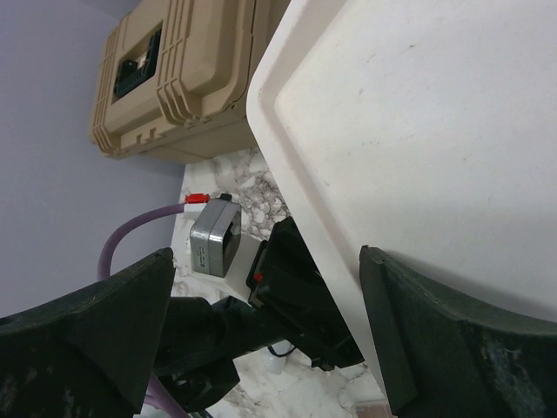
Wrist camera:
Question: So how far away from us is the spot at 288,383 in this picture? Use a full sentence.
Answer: The distance between the lens and the spot at 288,383 is 48.3 cm.

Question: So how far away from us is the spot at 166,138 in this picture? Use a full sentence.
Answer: The distance between the lens and the spot at 166,138 is 49.9 cm.

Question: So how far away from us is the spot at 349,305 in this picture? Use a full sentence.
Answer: The distance between the lens and the spot at 349,305 is 14.4 cm.

